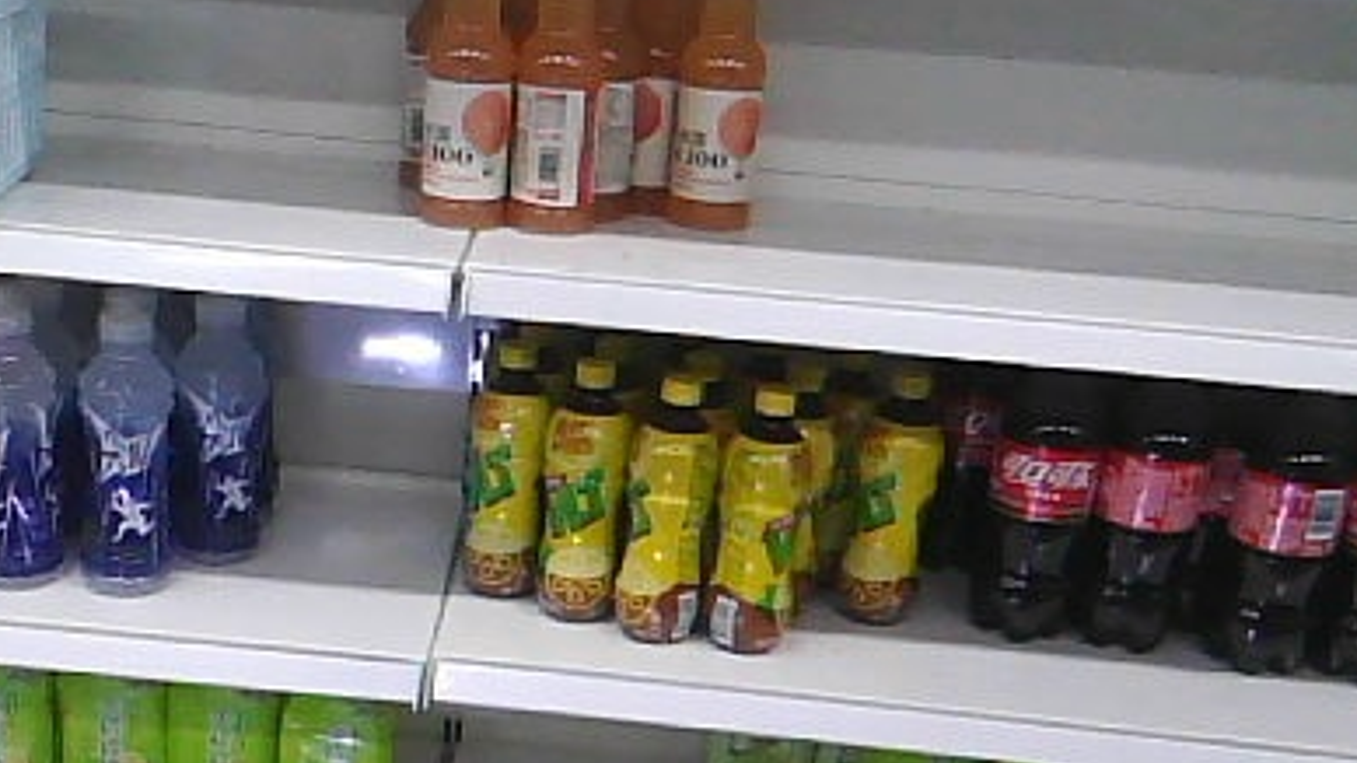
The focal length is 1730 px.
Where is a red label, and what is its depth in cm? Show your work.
Pixel: (1043, 481)
Endpoints: (991, 476), (1091, 491)
Span in the image = sqrt((1091 - 991)^2 + (491 - 476)^2) = 101 px
Actual span ≈ 7.5 cm
Depth = focal length * actual span / span in the image = 1730 * 7.5 / 101 = 128.5 cm
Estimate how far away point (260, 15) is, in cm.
144.7
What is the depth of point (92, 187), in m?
1.296
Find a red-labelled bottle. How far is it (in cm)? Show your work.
Pixel: (1057, 411)
Endpoints: (992, 492), (1084, 514)
Span in the image = sqrt((1084 - 992)^2 + (514 - 492)^2) = 95 px
Actual span ≈ 7.0 cm
Depth = focal length * actual span / span in the image = 1730 * 7.0 / 95 = 127.5 cm
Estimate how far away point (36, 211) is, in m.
1.216
